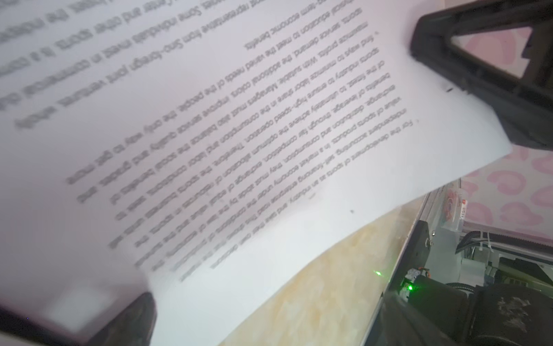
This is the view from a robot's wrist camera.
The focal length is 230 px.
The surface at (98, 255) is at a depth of 8.2 centimeters.
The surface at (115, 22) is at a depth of 7.5 centimeters.
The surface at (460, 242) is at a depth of 56.2 centimeters.
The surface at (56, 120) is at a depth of 6.9 centimeters.
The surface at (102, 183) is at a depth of 8.0 centimeters.
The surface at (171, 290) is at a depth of 10.3 centimeters.
